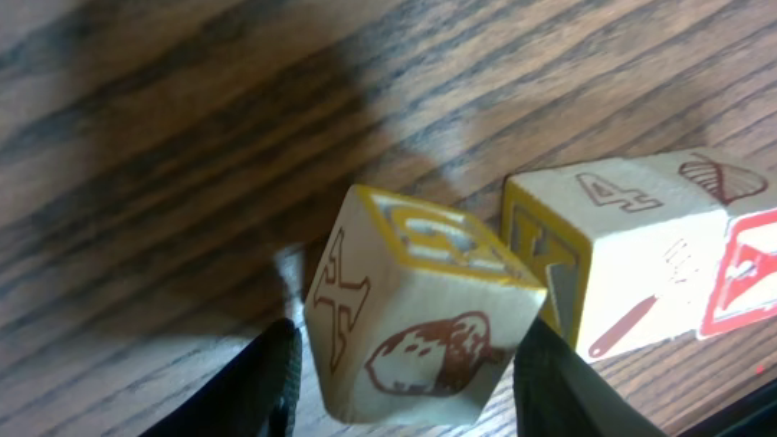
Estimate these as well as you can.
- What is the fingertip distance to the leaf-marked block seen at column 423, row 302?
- ~1.2 in
